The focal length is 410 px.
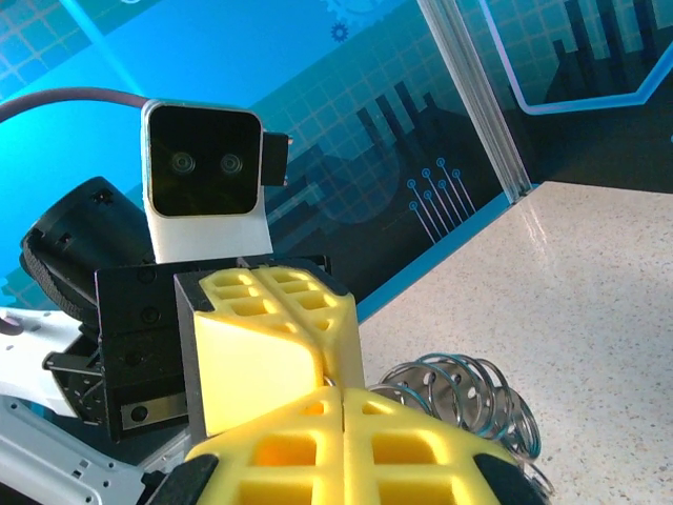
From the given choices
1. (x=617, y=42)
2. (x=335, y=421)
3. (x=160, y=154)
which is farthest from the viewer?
(x=617, y=42)

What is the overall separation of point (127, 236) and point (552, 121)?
2.309 ft

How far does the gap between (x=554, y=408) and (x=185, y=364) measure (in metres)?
0.420

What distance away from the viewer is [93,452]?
1.365 ft

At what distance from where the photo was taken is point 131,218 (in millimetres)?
223

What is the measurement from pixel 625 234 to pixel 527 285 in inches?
5.79

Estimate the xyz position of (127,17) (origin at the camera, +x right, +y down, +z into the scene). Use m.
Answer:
(-0.308, -0.350, 0.596)

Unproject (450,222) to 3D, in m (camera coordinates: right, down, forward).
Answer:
(0.231, -0.070, 0.847)

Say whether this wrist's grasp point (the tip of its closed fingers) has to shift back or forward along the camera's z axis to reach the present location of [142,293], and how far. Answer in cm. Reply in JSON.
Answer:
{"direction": "forward", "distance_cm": 5.8}

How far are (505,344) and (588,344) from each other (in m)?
0.095

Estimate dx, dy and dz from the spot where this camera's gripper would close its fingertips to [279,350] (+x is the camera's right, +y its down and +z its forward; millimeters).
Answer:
(-16, -12, 7)

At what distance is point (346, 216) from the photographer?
774 mm

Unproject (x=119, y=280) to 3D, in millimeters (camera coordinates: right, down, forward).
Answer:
(-79, 9, 147)

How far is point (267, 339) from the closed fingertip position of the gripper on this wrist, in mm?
25

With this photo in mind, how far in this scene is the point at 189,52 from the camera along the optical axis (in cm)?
63.1

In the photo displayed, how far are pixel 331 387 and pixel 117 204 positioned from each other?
18.4cm

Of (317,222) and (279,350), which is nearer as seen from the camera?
(279,350)

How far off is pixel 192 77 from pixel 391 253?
0.468 m

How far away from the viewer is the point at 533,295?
0.567 metres

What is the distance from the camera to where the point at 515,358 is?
19.66 inches

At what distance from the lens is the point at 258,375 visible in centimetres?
10.2

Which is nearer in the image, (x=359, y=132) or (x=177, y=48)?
(x=177, y=48)

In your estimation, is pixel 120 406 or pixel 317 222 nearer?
pixel 120 406

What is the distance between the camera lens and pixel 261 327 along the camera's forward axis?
0.104m

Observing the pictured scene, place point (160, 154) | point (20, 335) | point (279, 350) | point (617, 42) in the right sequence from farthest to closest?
1. point (617, 42)
2. point (20, 335)
3. point (160, 154)
4. point (279, 350)

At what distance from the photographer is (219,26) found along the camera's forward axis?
0.635 metres

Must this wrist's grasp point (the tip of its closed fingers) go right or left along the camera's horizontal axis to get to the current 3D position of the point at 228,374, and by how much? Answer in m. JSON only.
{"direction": "left", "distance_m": 0.029}
